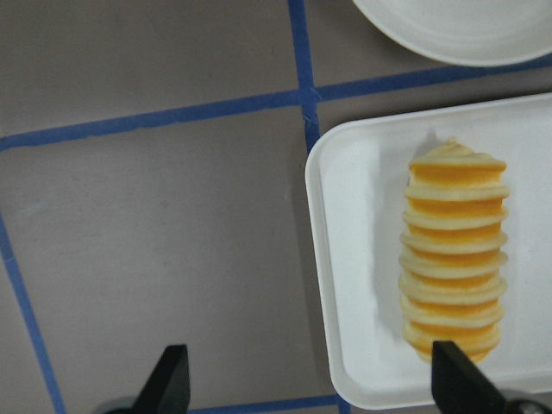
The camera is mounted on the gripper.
Which is the far one, the point at (503, 368) or the point at (523, 162)?

It's the point at (503, 368).

depth of the point at (58, 170)
A rough figure will do.

It's about 28 centimetres away.

What distance is the point at (343, 234) from the camera at? A rough figure will do.

29 centimetres, roughly.

Estimate how far from the lens the point at (338, 334) is. A rough figure will do.

I'd say 31 centimetres.

Report the point-to-point distance between the point at (338, 334) and the point at (53, 45). A rough figure will do.

roughly 28 centimetres

How far away does the point at (53, 45) sit from the point where this was shot? A rough figure will do.

Around 26 centimetres.

the depth at the point at (135, 125)? A rough figure will do.

The camera is 27 centimetres from the point at (135, 125).

